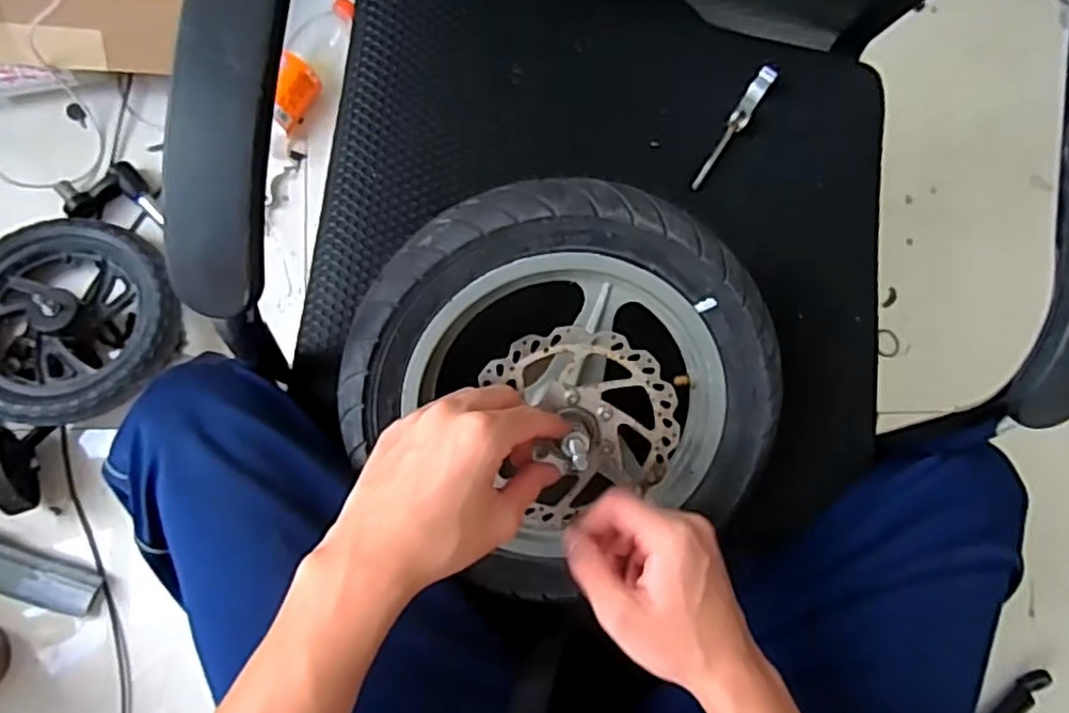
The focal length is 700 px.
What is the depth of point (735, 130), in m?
0.573
